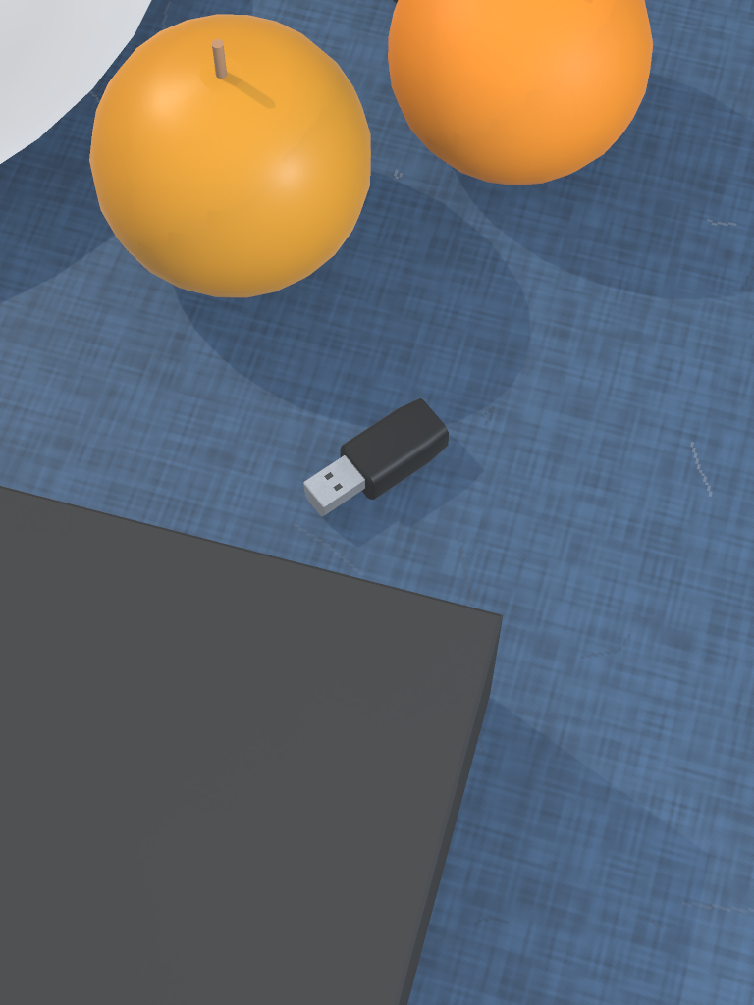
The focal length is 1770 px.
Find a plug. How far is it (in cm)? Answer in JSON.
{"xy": [380, 456], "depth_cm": 40.9}
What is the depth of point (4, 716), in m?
0.34
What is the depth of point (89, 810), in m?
0.33
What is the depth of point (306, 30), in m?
0.48
